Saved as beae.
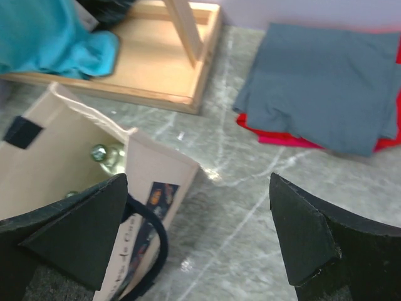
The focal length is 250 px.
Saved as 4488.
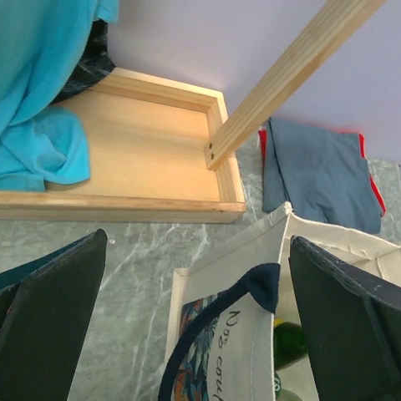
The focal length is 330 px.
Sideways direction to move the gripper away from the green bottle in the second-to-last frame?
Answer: right
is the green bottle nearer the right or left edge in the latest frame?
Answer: right
